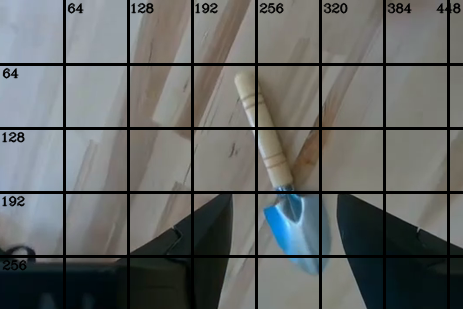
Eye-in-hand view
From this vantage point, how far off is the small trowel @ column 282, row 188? About 22.1 cm.
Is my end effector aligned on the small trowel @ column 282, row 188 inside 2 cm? No.
